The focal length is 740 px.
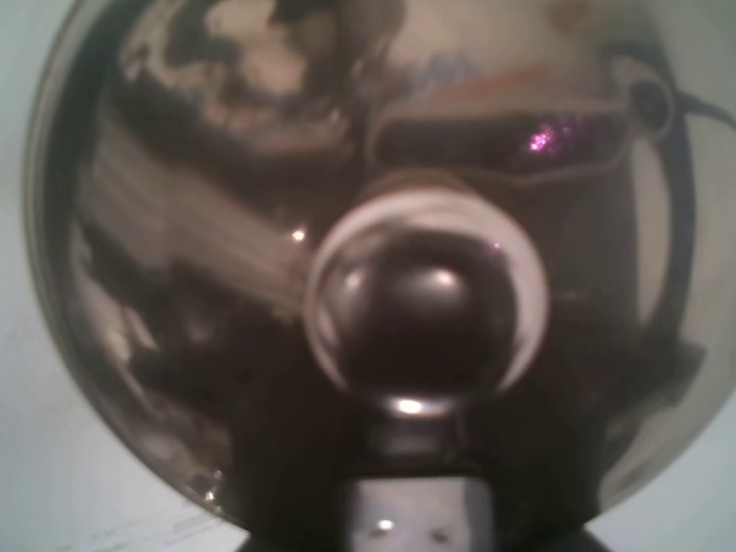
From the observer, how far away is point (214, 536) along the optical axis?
0.415 metres

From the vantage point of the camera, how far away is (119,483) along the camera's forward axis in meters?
0.324

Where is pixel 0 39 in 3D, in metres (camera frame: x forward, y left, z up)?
(0.163, 0.080, 0.051)

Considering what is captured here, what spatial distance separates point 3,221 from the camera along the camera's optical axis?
0.198m

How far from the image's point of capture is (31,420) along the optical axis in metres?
0.264

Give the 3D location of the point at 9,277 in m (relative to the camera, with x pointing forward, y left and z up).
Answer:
(0.213, 0.101, 0.000)

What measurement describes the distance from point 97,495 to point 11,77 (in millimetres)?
208

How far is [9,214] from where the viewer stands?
7.77 inches

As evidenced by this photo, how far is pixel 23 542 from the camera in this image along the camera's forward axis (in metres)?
0.320

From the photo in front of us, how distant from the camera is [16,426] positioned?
26.3 cm

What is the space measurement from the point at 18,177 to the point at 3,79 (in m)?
0.030

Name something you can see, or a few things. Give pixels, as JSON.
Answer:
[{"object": "stainless steel teapot", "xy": [210, 233]}]

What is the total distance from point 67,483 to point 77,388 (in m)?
0.064

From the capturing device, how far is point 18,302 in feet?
0.726
